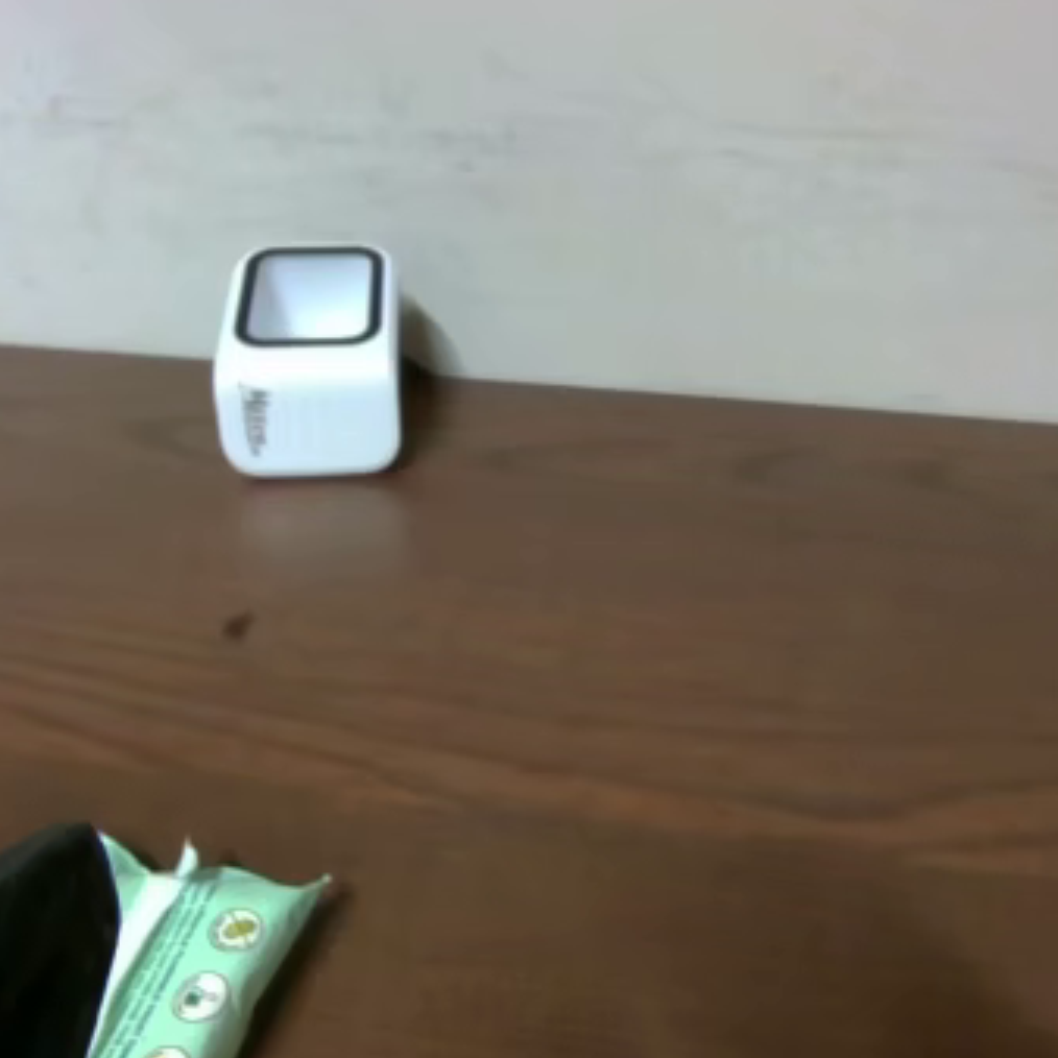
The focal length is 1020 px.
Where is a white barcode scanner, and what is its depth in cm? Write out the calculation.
Position in the image: (308, 358)
Edges: (214, 359), (399, 359)
Size in pixels = 399 − 214 = 185 px
Real size ≈ 8.8 cm
Distance from the camera = focal length × real size / size in pixels = 1020 × 8.8 / 185 = 48.5 cm
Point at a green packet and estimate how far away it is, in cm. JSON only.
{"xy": [211, 915], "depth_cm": 25.7}
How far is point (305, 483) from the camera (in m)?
0.512
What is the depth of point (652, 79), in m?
0.536
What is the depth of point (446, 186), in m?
0.578
